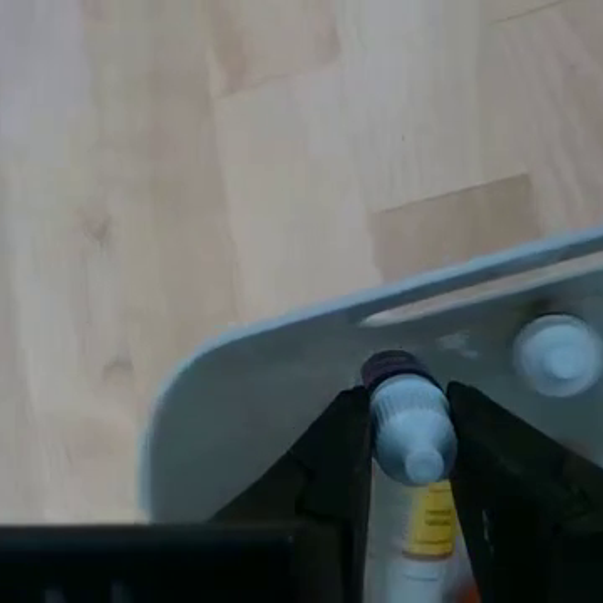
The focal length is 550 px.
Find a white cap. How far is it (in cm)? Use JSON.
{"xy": [558, 350], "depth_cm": 12.5}
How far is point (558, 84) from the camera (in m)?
0.15
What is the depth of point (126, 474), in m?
0.18
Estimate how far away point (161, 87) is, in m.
0.18
